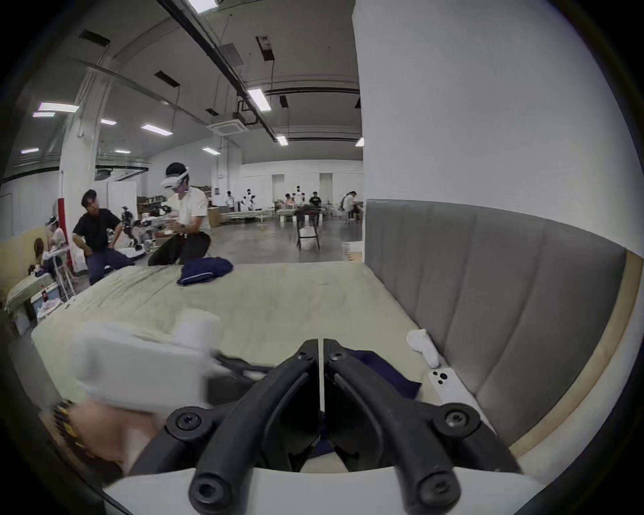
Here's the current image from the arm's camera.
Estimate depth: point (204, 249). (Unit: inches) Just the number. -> 55.7
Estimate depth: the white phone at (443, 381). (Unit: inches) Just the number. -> 12.5
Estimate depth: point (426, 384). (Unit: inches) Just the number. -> 12.9
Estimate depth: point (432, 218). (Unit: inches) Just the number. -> 18.0
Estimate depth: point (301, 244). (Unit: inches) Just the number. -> 130.8
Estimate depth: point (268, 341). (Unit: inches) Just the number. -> 19.4
